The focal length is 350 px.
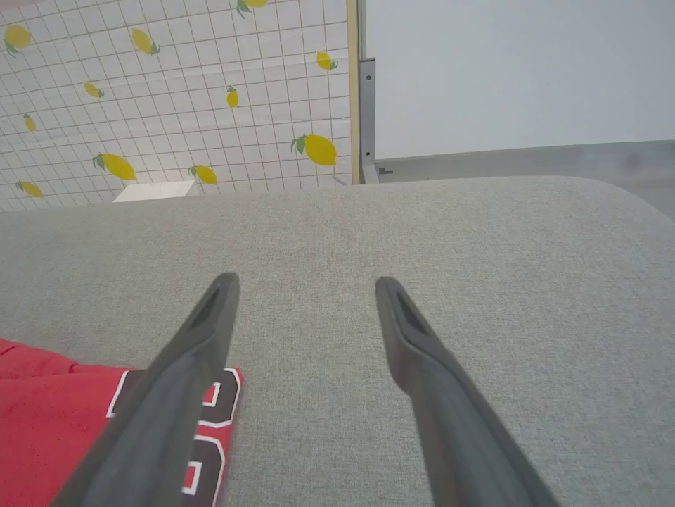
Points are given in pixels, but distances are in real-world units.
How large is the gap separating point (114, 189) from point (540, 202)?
1094 millimetres

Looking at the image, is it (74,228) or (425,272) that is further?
(74,228)

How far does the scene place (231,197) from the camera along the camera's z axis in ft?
1.49

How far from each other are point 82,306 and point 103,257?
2.93 inches

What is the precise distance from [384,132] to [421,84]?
16.2cm

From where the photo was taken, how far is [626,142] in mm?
1126

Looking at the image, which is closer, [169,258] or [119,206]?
[169,258]

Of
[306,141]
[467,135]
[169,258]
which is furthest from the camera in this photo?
[467,135]

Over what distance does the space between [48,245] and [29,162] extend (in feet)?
2.76

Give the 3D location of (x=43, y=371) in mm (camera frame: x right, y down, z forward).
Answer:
(-214, 87, 226)

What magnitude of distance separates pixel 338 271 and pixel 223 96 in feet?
2.35

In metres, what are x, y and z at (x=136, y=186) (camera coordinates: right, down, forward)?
(-0.609, -0.205, 0.986)

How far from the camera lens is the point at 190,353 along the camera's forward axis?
0.08 m

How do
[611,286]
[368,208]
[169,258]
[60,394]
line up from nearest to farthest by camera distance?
[60,394] < [611,286] < [169,258] < [368,208]

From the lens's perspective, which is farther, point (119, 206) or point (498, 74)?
point (498, 74)

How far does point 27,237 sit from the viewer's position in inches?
15.79

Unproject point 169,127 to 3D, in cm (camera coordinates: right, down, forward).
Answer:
(-44.9, -34.0, 87.9)

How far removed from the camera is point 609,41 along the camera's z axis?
94.9cm

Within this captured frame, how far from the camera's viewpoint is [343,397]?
23.1 cm

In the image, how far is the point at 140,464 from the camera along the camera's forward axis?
0.178ft

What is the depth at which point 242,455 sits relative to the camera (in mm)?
205

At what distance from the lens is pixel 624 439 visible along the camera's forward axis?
215mm

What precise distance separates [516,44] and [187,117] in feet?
2.89
